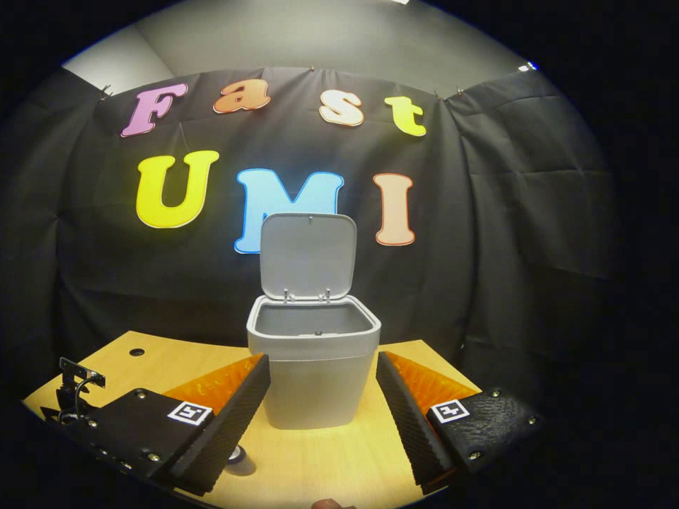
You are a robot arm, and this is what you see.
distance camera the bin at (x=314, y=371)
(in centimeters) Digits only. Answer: 29.5
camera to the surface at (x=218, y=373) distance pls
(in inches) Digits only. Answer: 3.9
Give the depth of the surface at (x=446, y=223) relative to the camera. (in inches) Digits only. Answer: 32.9
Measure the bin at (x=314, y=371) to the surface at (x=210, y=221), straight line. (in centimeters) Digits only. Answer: 57.5
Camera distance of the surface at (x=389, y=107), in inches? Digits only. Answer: 30.1
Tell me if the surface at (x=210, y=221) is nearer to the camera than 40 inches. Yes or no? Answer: yes
